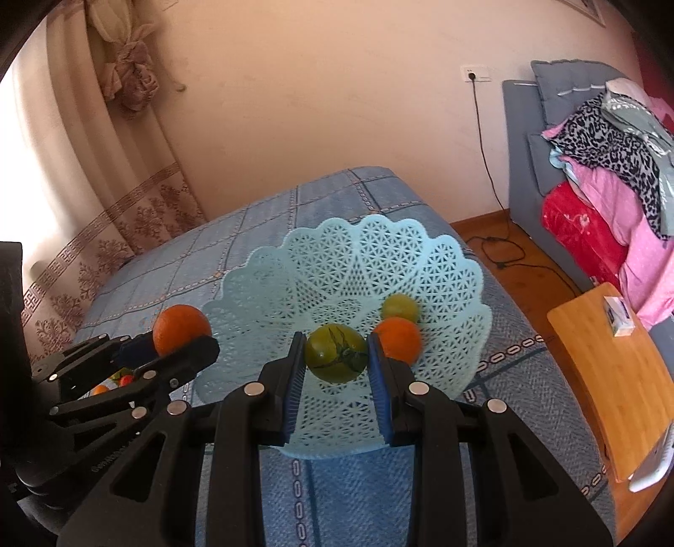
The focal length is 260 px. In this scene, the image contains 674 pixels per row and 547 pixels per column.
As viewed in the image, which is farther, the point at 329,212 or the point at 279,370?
the point at 329,212

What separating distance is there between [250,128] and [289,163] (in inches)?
10.01

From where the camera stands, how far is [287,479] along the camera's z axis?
0.134 metres

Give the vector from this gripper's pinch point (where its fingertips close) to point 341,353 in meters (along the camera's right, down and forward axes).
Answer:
(0.002, -0.003, -0.022)

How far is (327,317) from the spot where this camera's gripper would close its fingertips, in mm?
101

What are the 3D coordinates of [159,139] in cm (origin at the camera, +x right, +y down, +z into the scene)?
(-82.4, -64.4, 88.9)

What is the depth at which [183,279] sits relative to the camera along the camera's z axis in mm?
401

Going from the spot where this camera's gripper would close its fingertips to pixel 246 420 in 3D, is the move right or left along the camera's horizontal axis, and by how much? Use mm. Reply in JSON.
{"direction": "left", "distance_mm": 26}

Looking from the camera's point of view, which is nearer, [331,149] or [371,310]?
[371,310]

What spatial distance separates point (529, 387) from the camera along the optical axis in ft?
0.416

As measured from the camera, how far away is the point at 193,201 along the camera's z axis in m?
1.121

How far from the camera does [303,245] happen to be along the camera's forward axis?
0.853 ft

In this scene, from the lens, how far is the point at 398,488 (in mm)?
110

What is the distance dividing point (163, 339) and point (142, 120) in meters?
1.277

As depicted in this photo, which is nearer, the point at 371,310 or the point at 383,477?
the point at 383,477

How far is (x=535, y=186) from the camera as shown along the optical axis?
984 mm

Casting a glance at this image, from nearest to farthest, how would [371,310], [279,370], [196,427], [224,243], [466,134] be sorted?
1. [196,427]
2. [279,370]
3. [371,310]
4. [224,243]
5. [466,134]

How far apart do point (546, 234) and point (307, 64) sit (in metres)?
1.430

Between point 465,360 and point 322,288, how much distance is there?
16.3cm

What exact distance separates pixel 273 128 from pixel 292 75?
26.6 centimetres

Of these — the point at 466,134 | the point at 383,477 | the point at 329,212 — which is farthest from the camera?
the point at 466,134

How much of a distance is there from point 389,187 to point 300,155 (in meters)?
0.841

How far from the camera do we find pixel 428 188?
124.0 centimetres

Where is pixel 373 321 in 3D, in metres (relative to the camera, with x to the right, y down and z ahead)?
(0.033, 0.038, 0.213)

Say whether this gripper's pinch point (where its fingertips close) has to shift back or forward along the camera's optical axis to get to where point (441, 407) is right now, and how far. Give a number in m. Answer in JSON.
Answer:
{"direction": "back", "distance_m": 0.062}

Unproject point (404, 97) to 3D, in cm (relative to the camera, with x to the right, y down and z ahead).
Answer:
(32.2, -81.9, 94.8)

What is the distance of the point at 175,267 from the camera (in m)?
0.448
